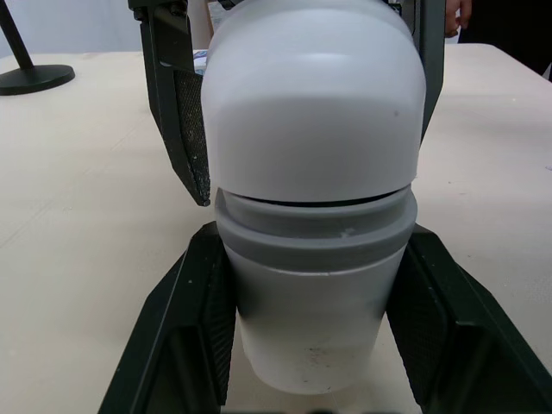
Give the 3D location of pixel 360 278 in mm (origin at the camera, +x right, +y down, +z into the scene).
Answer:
(16, 14, 65)

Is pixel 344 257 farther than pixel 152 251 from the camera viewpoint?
No

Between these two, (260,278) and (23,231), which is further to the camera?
(23,231)

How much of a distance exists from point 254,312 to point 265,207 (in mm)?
29

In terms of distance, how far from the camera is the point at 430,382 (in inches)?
2.58

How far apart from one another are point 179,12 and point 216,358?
98 millimetres

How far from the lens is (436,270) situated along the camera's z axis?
66 millimetres

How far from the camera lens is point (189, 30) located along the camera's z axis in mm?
108

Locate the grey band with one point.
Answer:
(315, 237)

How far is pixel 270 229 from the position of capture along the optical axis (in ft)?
0.202

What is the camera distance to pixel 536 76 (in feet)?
1.135

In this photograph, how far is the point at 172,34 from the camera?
0.103 m

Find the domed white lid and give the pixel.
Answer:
[310,103]

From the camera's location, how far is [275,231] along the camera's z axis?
2.42 inches

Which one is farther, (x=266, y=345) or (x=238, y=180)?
(x=266, y=345)

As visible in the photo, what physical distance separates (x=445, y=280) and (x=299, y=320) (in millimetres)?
30

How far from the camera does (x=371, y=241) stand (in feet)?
0.200

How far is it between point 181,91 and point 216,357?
0.080 metres

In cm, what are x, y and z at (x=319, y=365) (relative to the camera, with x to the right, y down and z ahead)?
(1.0, 3.8, 8.2)
